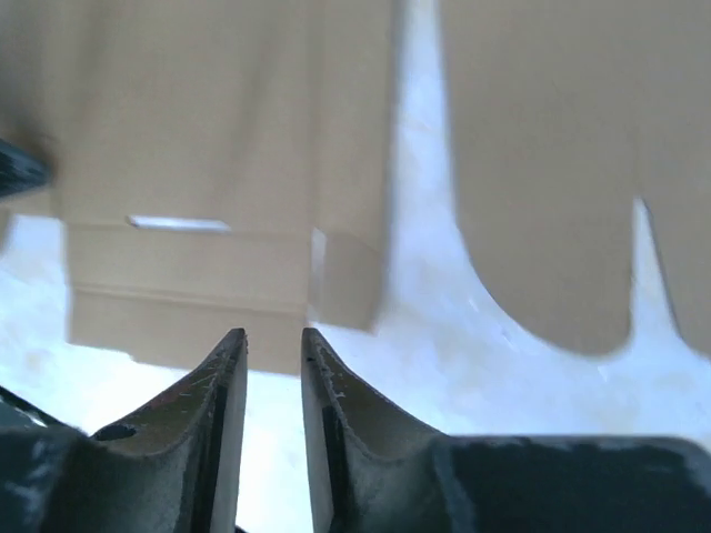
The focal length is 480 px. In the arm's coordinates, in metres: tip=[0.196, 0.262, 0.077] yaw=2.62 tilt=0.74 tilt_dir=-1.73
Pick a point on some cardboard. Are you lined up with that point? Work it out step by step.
Cardboard: at (606, 97)
Going straight down, the gripper lands at: (322, 292)
Gap right in the picture ≈ 0.098 m
Gap up in the picture ≈ 0.076 m
Picture right, in the arm's axes = (cos(yaw), sin(yaw)) = (cos(2.62), sin(2.62)) = (-0.867, 0.498)
Picture up, in the arm's axes = (-sin(yaw), cos(yaw)) = (-0.498, -0.867)
Move = gap right × picture right + gap up × picture up = 0.098 × (-0.867, 0.498) + 0.076 × (-0.498, -0.867) = (-0.123, -0.017) m
New position = tip + move = (0.196, 0.262) + (-0.123, -0.017) = (0.073, 0.245) m
Length of the move = √((-0.123)² + (-0.017)²) = 0.124 m
Lined up (within 0.02 m)? 0.124 ≥ 0.02, so no
